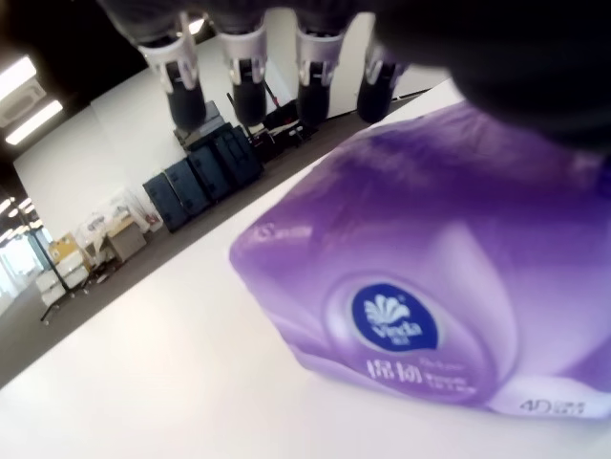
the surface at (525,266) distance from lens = 68 millimeters
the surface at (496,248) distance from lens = 72 millimeters
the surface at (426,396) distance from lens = 108 millimeters
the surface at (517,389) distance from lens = 80 millimeters
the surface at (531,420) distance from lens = 86 millimeters
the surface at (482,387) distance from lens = 88 millimeters
